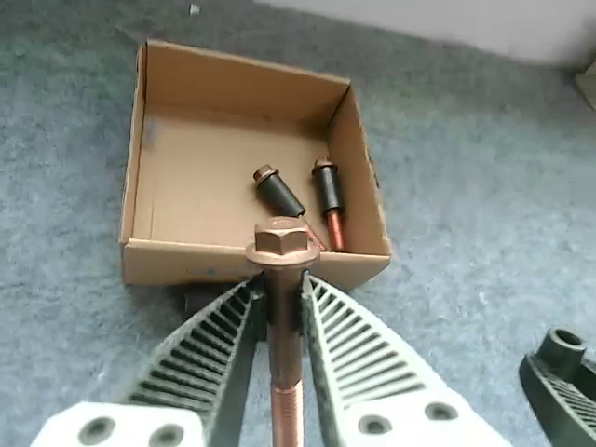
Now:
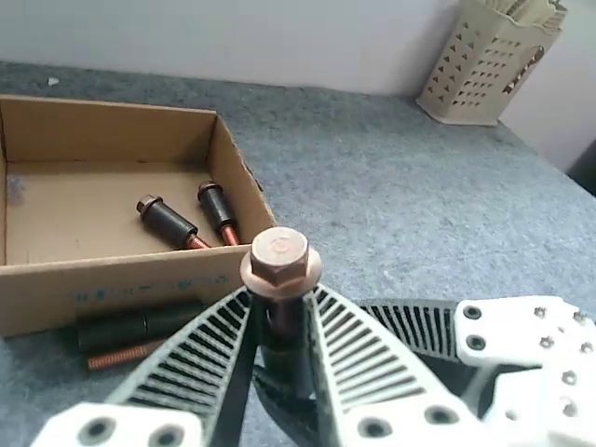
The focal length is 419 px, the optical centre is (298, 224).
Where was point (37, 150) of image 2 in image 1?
[173, 93]
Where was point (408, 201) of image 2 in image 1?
[529, 213]
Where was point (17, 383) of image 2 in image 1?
[131, 327]
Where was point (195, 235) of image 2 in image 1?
[302, 216]
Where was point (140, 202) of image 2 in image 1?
[257, 171]
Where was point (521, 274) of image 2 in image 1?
out of view
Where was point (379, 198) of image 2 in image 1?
[498, 204]
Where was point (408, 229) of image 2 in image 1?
[519, 247]
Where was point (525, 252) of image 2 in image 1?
out of view
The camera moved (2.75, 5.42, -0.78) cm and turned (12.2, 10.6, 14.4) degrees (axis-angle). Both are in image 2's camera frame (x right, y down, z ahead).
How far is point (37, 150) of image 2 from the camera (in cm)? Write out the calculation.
Match in image 1: (173, 93)
Lens distortion: small
Without the rotation = (173, 93) rotated by (-12.2, -10.6, -14.4) degrees = (70, 225)
Disparity in y = 225 - 150 = 75 px
Pixels from centre = 225 - 224 = 1 px
Depth = (focal length * move down - pixels from centre * move ahead) / disparity = (419 * 5.42 - 1 * (-0.78)) / 75 = (2270.98 - (-0.78)) / 75 = 2271.76 / 75 = 30.3 cm
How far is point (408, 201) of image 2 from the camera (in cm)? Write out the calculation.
Match in image 1: (529, 213)
Lens distortion: small
Without the rotation = (529, 213) rotated by (-12.2, -10.6, -14.4) degrees = (439, 256)
Disparity in y = 256 - 201 = 55 px
Pixels from centre = 256 - 224 = 32 px
Depth = (focal length * move down - pixels from centre * move ahead) / disparity = (419 * 5.42 - 32 * (-0.78)) / 55 = (2270.98 - (-24.96)) / 55 = 2295.94 / 55 = 41.7 cm
